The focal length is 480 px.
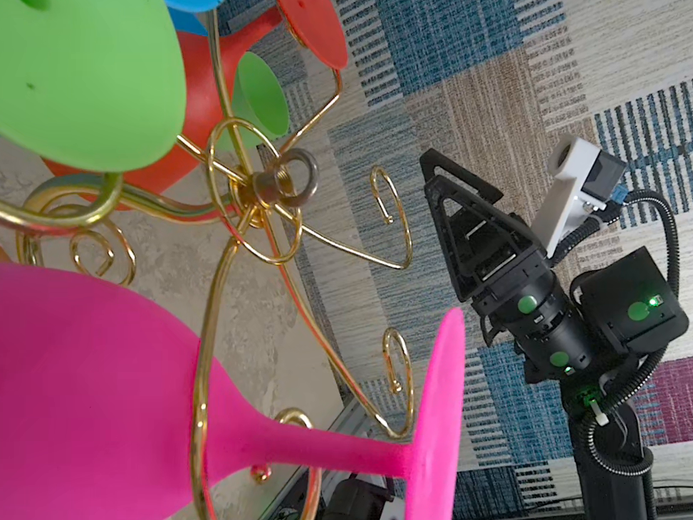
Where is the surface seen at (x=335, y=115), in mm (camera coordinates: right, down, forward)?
(-13, -221, 813)

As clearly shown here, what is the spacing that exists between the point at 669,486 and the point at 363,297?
583 mm

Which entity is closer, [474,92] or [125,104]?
[125,104]

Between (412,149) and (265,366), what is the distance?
1.256 feet

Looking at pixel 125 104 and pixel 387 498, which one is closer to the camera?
pixel 125 104

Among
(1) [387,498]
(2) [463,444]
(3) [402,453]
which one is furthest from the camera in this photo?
(2) [463,444]

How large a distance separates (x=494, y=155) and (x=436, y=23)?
200mm

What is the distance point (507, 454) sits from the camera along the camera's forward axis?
0.801 m

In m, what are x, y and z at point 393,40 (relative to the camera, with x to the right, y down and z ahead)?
(0.076, -0.314, 0.748)

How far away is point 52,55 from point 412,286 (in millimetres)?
729

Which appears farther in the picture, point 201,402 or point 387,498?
point 387,498

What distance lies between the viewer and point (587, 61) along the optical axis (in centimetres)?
63.6

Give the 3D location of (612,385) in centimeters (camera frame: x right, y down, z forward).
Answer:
(21.6, 9.5, 35.8)

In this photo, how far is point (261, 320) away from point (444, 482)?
0.617 meters

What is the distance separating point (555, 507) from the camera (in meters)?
0.790

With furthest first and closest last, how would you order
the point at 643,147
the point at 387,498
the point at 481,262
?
1. the point at 643,147
2. the point at 387,498
3. the point at 481,262

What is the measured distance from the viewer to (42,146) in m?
0.099

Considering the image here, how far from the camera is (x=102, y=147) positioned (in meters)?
0.112

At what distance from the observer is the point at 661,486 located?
27.54 inches

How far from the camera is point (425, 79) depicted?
0.737m

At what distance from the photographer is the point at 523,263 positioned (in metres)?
0.331

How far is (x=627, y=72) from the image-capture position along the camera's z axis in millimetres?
616

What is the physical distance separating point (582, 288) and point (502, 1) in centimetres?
47.0
